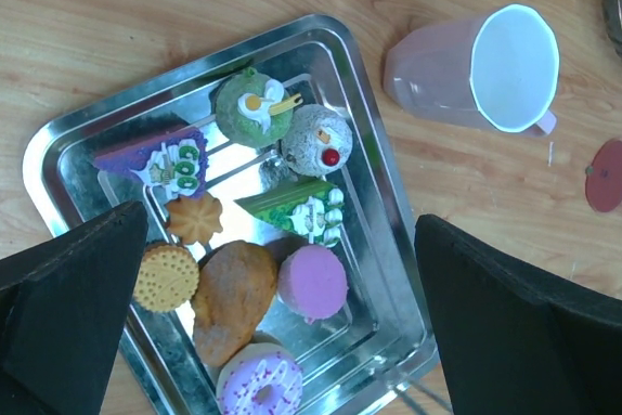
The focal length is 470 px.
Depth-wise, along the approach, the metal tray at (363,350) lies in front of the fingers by 59 millimeters.
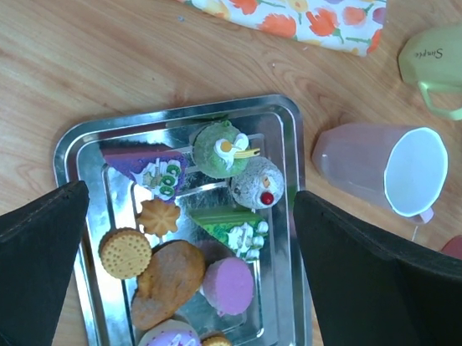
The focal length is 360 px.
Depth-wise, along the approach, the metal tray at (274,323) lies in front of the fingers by 39 millimeters.
